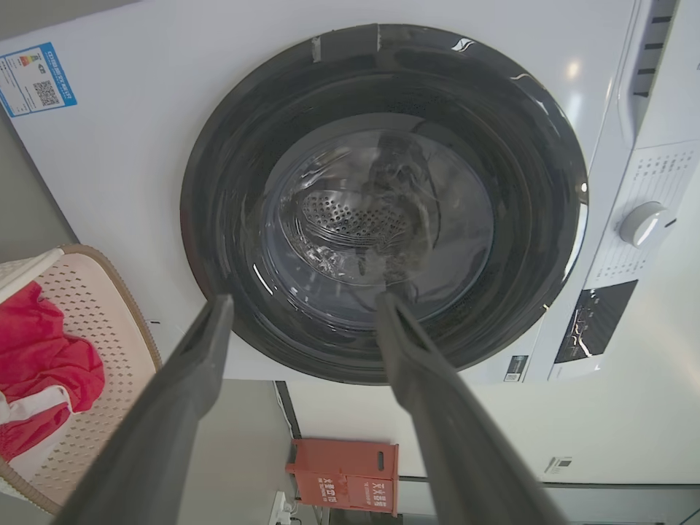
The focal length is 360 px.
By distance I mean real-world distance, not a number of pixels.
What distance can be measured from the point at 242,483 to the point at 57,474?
0.874 m

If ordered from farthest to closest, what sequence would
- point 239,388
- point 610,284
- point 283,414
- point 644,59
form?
point 283,414 > point 239,388 > point 610,284 > point 644,59

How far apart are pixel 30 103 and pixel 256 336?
1.441 feet

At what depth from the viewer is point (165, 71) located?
38.2cm

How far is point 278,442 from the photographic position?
1.613m

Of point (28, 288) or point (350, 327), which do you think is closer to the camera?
point (28, 288)

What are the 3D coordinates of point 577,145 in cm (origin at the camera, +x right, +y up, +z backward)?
(23.9, 12.4, -41.0)

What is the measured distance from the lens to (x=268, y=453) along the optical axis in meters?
1.459

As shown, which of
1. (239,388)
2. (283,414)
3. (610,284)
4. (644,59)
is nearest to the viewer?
(644,59)

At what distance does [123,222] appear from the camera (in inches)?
19.70

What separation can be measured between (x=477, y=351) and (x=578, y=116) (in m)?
0.334

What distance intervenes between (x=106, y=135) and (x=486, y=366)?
668 mm

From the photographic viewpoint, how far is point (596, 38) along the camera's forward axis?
0.370 m

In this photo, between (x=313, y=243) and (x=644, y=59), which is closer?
(x=644, y=59)

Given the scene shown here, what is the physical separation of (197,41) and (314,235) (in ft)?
0.979

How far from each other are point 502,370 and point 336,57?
0.547m

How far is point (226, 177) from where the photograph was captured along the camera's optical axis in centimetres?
46.3

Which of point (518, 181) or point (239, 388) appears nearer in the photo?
point (518, 181)

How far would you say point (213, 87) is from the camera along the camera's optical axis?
39.3 centimetres

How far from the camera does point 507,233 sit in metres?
0.494

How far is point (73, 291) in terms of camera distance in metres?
0.449

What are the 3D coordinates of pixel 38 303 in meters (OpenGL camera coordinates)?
(-0.423, -0.055, -0.437)

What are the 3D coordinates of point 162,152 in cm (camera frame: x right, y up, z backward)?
(-23.6, 14.0, -43.6)
